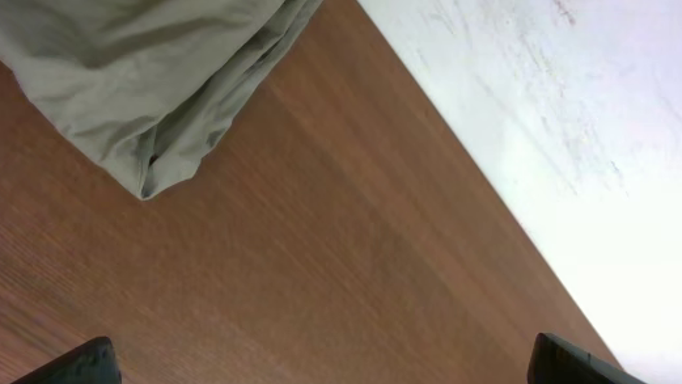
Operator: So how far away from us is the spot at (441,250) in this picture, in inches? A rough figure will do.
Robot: 19
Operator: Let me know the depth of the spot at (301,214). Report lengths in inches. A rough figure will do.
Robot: 16
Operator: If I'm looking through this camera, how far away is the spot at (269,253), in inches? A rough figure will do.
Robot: 15
